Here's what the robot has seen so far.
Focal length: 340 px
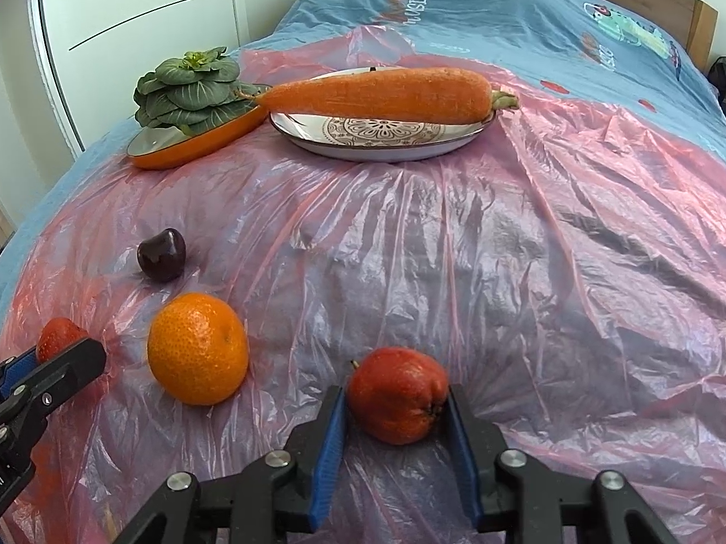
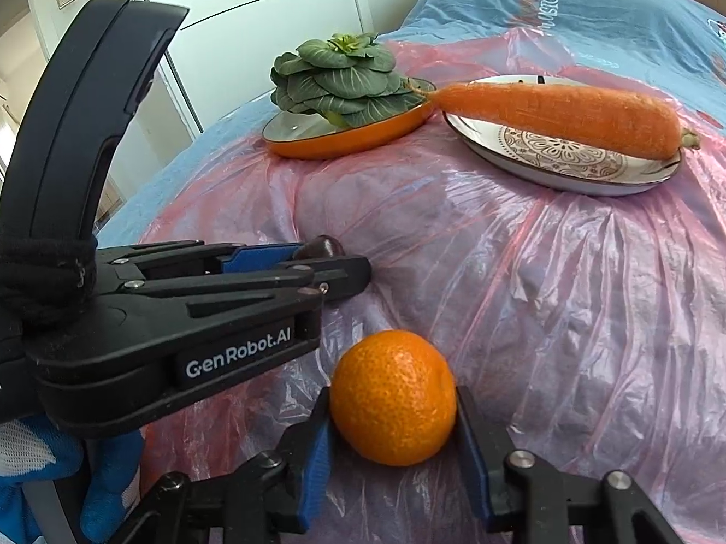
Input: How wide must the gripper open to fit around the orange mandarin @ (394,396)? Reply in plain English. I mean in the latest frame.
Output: 3.9 cm, roughly.
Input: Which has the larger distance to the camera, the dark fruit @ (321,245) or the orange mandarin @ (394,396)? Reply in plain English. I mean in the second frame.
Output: The dark fruit, it's more distant.
